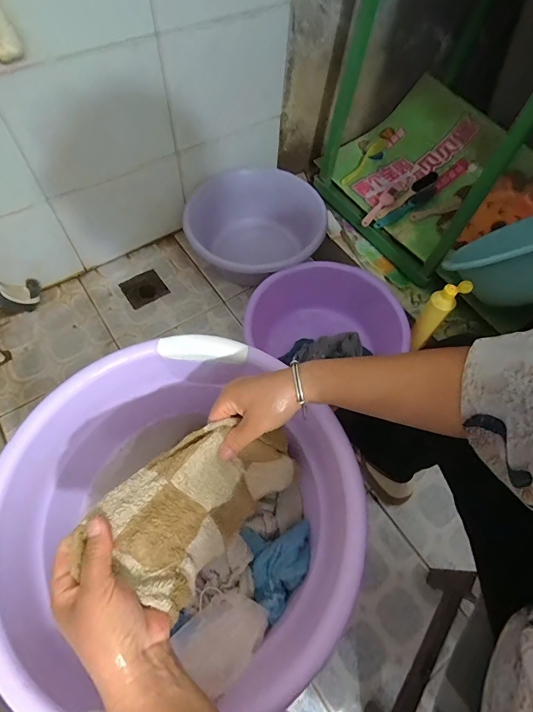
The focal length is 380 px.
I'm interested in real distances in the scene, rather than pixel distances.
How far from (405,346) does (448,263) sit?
22.2 cm

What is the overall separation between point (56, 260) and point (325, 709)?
111.8cm

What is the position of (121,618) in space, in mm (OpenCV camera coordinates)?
(-103, 185, 270)

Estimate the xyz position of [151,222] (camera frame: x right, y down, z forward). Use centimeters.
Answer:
(-32.6, -37.8, 108.1)

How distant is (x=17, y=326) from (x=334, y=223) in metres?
0.893

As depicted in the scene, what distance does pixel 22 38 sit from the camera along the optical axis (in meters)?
0.624

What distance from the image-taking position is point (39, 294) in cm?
100.5

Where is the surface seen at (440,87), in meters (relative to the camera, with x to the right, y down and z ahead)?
(0.530, -0.817, 1.159)

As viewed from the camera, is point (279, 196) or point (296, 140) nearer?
point (279, 196)

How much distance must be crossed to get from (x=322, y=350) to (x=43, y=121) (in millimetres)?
739

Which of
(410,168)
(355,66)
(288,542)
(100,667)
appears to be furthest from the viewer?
(410,168)

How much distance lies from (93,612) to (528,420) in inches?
14.16

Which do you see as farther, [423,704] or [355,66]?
[355,66]

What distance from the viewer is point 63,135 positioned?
80.5 centimetres

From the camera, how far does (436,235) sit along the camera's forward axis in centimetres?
104.2

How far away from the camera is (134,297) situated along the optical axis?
1.030 m

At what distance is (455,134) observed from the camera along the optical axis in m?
1.141

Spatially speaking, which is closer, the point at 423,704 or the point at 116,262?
the point at 423,704

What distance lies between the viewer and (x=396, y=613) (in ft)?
2.305

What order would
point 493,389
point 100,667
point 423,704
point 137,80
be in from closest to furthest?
point 100,667
point 493,389
point 423,704
point 137,80

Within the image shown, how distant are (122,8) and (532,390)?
90.9cm

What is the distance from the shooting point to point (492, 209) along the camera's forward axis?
109.6 cm

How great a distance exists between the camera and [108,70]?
0.764 meters
